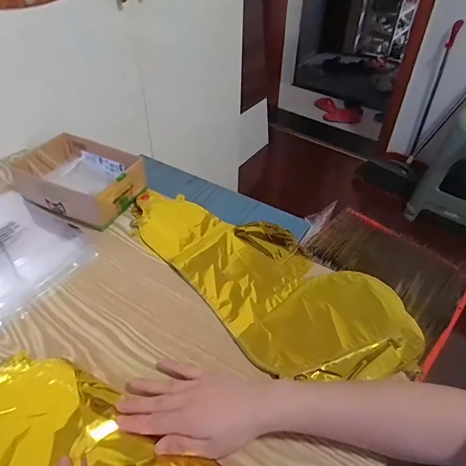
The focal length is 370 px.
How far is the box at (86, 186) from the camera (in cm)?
62.8
